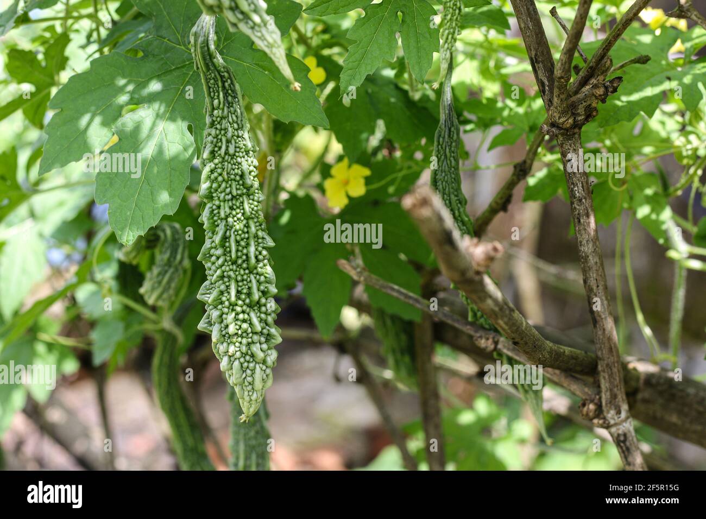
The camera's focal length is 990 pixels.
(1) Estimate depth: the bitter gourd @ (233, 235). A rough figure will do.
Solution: About 591 millimeters.
